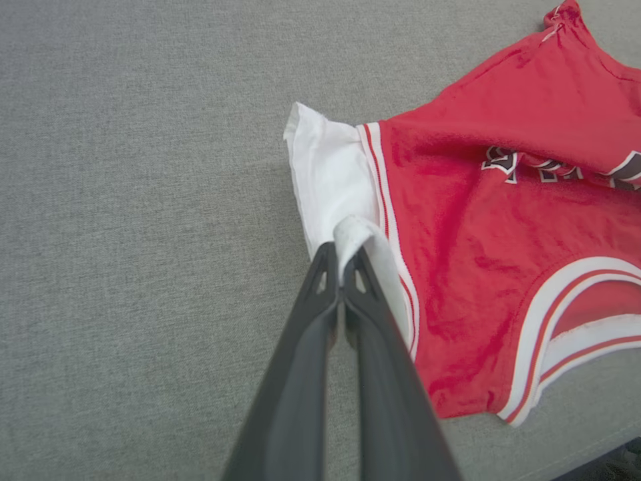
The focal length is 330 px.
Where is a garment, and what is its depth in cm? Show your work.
Position in the image: (555, 204)
Opposite edges: (481, 64), (594, 357)
Apparent size = √((594 - 481)² + (357 - 64)²) = 314 px
True size ≈ 22.9 cm
Depth = focal length · true size / apparent size = 330 · 22.9 / 314 = 24.1 cm
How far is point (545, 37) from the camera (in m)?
0.29
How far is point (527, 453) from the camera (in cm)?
18.0
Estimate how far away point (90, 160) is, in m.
0.19
